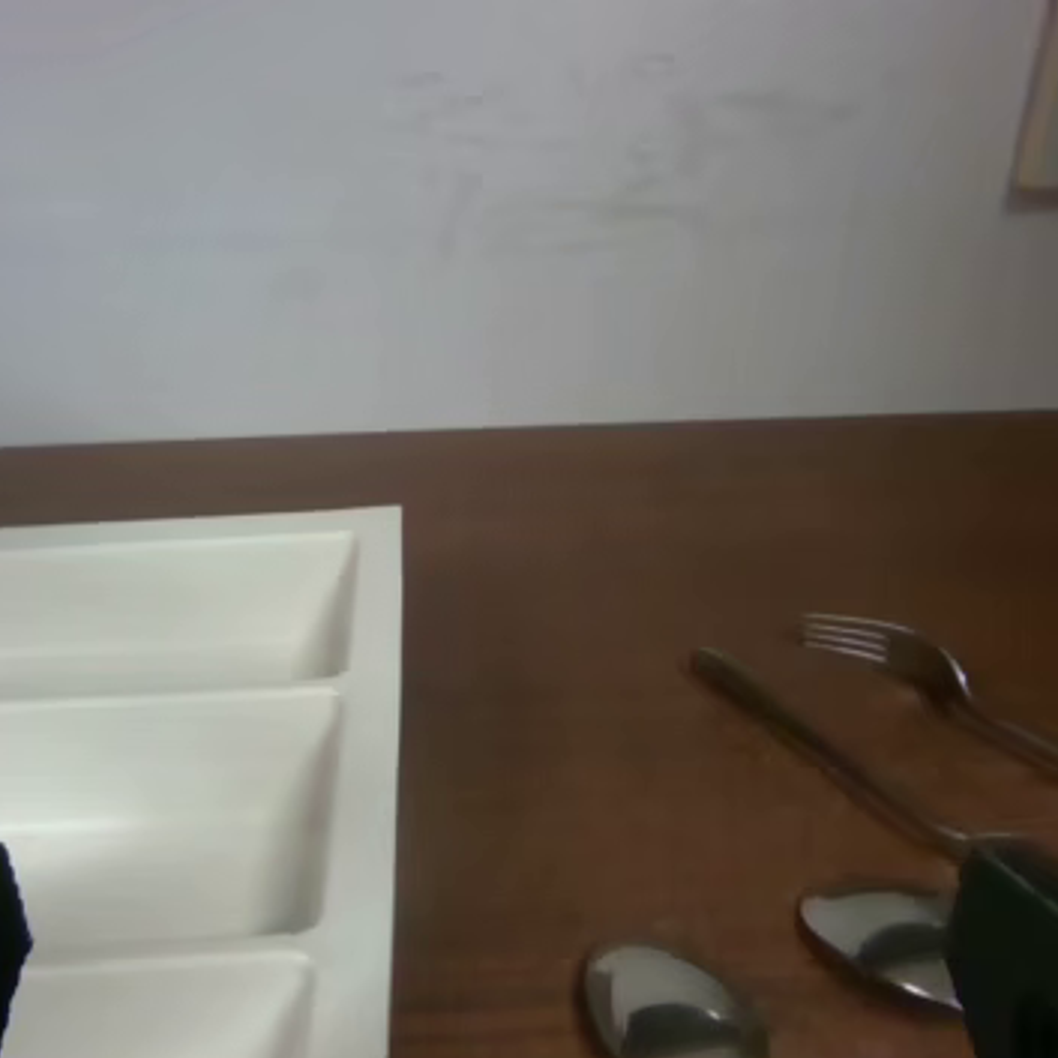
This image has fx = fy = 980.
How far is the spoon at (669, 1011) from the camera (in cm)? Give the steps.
True span ≈ 4.6 cm
Endpoints: (588, 1011), (753, 1011)
Apparent span = 753 - 588 = 165 px
Distance from the camera = focal length * true span / apparent span = 980 * 4.6 / 165 = 27.3 cm
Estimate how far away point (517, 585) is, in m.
0.459
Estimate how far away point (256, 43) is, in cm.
51.7
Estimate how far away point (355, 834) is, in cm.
25.4
